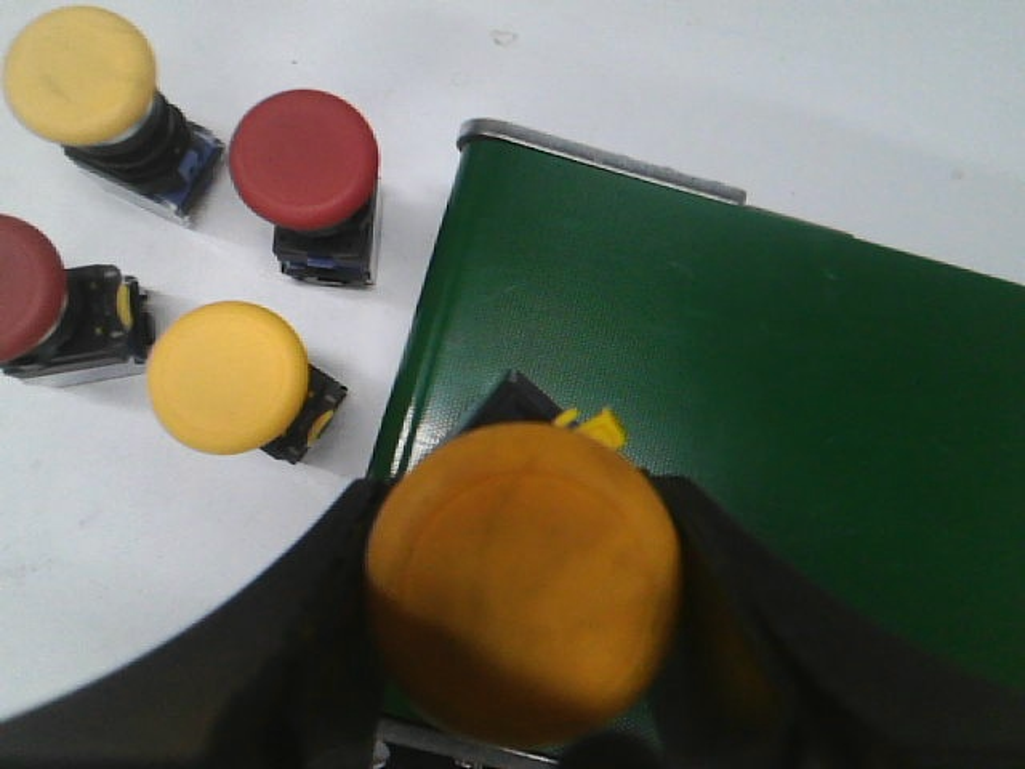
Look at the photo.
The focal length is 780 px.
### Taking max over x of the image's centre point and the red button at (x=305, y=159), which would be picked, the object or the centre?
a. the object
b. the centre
b. the centre

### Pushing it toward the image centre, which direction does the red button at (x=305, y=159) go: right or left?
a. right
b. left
a. right

